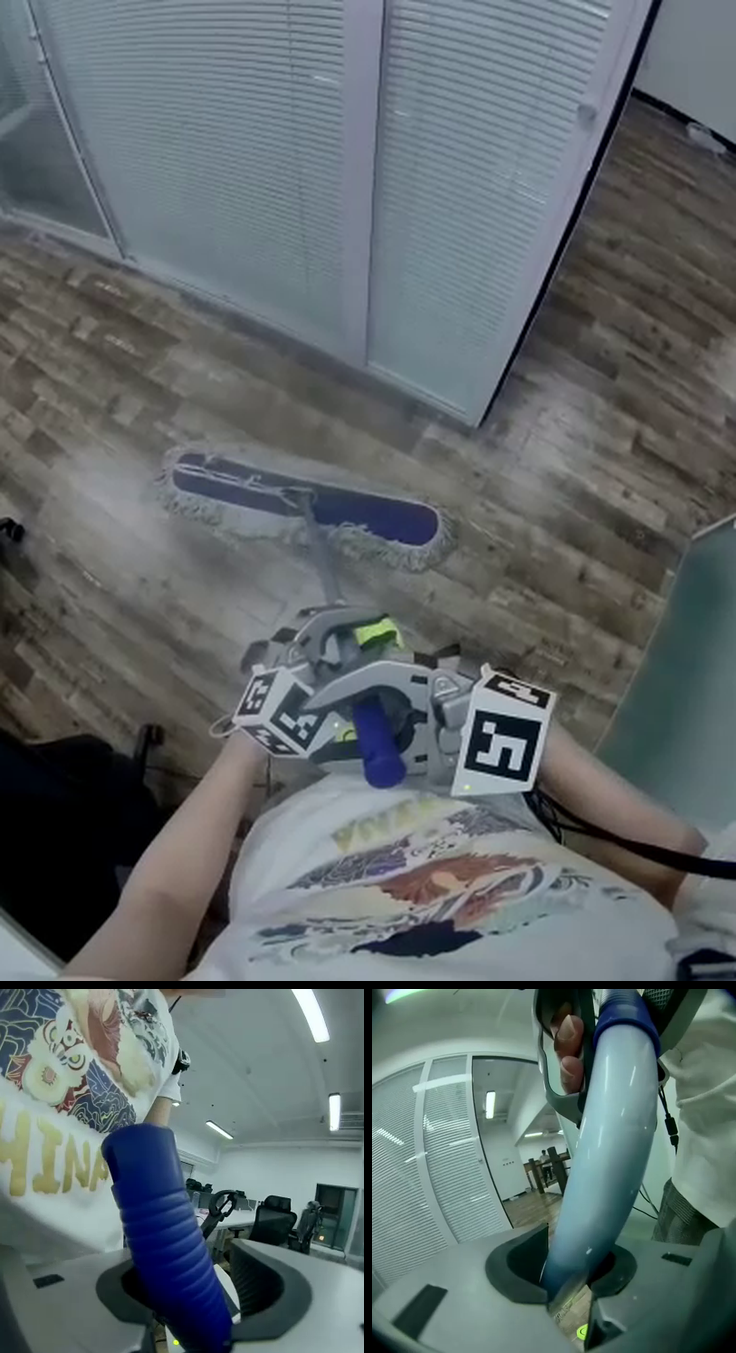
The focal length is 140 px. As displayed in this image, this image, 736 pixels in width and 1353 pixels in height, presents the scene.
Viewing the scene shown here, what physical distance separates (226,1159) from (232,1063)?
3549mm

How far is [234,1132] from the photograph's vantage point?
476.1 centimetres

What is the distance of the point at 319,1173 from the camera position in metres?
2.619

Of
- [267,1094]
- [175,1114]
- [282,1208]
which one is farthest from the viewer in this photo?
[175,1114]

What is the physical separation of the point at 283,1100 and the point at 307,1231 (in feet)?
9.785

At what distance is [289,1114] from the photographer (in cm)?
287.4

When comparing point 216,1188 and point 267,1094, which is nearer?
point 267,1094

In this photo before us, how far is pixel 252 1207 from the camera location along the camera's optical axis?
8.963 feet

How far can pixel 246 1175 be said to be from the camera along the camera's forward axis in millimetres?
4406

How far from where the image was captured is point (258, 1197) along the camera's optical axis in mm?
3932

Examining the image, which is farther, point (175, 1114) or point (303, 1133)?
point (175, 1114)

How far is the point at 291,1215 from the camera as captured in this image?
1204 mm

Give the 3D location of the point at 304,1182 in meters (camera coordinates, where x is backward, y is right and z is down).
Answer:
(-2.905, 3.402, 0.349)

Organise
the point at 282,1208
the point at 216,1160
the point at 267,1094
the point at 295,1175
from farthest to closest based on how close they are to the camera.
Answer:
1. the point at 216,1160
2. the point at 295,1175
3. the point at 267,1094
4. the point at 282,1208

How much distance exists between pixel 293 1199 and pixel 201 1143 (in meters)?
3.721

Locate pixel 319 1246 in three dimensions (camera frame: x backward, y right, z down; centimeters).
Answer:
(-227.4, 359.3, 207.8)

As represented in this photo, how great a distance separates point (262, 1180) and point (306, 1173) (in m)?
1.387

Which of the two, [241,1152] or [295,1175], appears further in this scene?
[241,1152]

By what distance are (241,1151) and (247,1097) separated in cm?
222.3

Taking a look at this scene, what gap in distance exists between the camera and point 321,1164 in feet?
8.528

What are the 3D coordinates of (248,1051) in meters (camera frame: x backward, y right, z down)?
(-1.843, 1.149, -2.219)

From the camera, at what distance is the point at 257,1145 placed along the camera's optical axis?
13.575ft

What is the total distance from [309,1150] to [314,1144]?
275 mm
